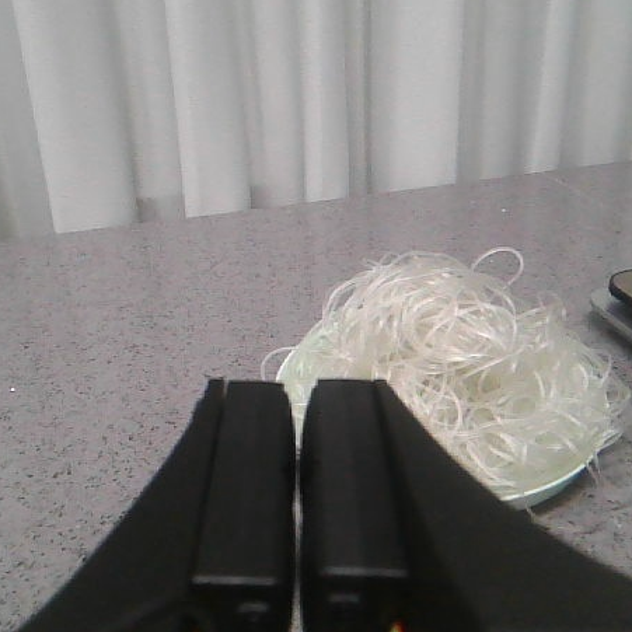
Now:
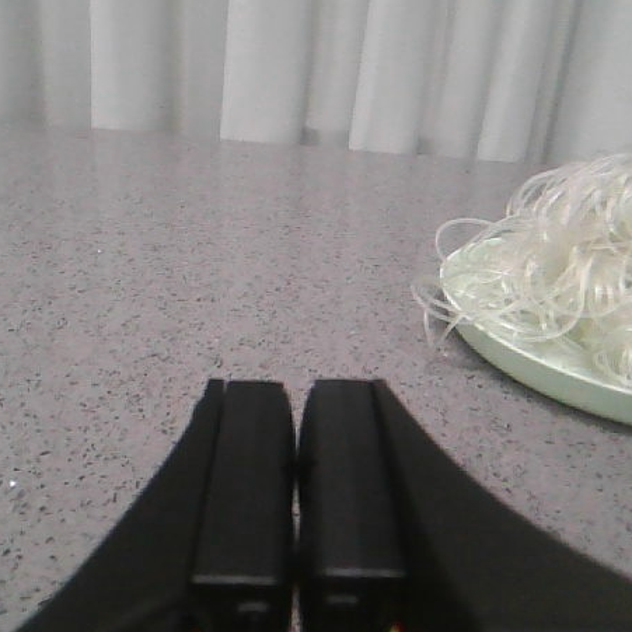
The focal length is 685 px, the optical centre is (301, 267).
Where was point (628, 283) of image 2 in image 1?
[420, 391]
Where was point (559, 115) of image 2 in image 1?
[372, 145]
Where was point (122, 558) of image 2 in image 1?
on the gripper
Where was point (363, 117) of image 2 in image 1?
[192, 185]
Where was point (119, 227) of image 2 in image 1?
out of view
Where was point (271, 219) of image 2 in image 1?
[116, 341]
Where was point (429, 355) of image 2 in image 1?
hidden
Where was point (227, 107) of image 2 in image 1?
[55, 203]
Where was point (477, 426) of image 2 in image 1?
hidden
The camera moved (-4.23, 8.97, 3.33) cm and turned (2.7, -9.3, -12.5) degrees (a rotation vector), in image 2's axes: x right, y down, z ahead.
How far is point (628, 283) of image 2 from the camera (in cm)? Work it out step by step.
In image 1: (420, 391)
Lens distortion: small
Corrected for the turn = (420, 391) rotated by (-2.7, 9.3, 12.5) degrees = (505, 467)
Shift in y = 467 − 283 = 184 px
Pixels from centre = 467 − 267 = 200 px
Depth = (focal length × move down − pixels from centre × move ahead) ÷ shift = (685 × 8.97 − 200 × 3.33) ÷ 184 = (6144.45 − 666) ÷ 184 = 5478.45 ÷ 184 = 29.8 cm
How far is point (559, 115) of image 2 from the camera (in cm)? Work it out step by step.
In image 1: (372, 145)
Lens distortion: small
Corrected for the turn = (372, 145) rotated by (-2.7, 9.3, 12.5) degrees = (508, 205)
Shift in y = 205 − 115 = 90 px
Pixels from centre = 205 − 267 = -62 px
Depth = (focal length × move down − pixels from centre × move ahead) ÷ shift = (685 × 8.97 − (-62) × 3.33) ÷ 90 = (6144.45 − (-206.46)) ÷ 90 = 6350.91 ÷ 90 = 70.6 cm
